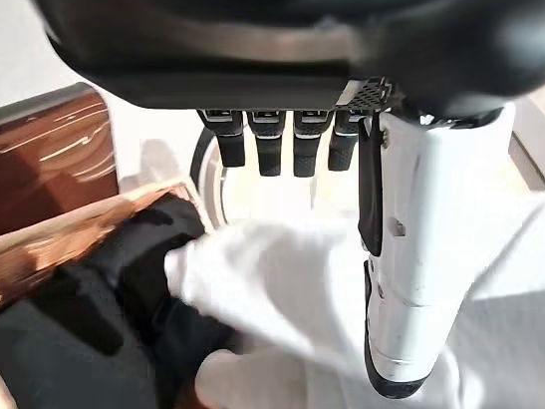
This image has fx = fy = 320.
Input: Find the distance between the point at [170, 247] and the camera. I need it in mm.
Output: 333mm from the camera.
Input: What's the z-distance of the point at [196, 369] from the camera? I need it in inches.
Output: The depth is 12.4in.
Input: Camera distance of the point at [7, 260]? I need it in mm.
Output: The camera is 235mm from the point at [7, 260].
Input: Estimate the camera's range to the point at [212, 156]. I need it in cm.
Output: Somewhere near 52.1cm.
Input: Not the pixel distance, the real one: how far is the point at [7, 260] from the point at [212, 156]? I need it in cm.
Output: ~32.0cm
